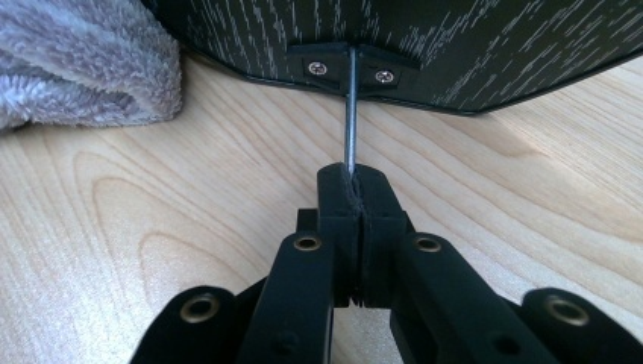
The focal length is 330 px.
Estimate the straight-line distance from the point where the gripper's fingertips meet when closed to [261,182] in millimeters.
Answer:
31

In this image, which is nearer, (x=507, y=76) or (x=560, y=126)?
(x=507, y=76)

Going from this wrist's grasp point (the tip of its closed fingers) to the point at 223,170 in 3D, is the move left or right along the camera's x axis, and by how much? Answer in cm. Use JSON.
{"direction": "left", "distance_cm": 4.4}

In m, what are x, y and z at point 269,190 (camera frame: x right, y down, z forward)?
(-0.018, 0.003, 0.116)

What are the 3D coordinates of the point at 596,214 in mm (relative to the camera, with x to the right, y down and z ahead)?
(100, 12, 119)

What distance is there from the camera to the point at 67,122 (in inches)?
4.58

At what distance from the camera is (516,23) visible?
0.290 feet

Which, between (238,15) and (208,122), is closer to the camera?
(238,15)

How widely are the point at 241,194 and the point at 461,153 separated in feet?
0.28

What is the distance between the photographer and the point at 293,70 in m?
0.11

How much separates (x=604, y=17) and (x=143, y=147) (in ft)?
0.47

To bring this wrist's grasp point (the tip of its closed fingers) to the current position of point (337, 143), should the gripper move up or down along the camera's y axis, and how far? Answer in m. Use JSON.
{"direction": "up", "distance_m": 0.021}

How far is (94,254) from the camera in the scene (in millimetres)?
101

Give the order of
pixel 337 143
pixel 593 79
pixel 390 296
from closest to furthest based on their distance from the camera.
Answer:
pixel 390 296
pixel 337 143
pixel 593 79

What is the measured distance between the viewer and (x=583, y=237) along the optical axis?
114mm

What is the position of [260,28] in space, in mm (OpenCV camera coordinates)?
(-20, -50, 107)

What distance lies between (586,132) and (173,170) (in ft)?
0.55

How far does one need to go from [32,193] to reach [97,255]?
1.38 inches

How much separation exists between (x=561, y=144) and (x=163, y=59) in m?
0.16

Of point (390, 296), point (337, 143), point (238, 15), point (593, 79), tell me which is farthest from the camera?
point (593, 79)

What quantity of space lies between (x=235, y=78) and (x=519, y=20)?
10.5 centimetres

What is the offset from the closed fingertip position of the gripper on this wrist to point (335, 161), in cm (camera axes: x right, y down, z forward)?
(-0.3, -1.4, 1.2)

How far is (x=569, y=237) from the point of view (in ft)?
0.37

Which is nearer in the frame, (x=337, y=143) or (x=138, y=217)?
(x=138, y=217)

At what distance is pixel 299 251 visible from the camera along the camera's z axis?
0.07m

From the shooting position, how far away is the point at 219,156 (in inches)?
4.78

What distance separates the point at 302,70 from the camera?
105 millimetres
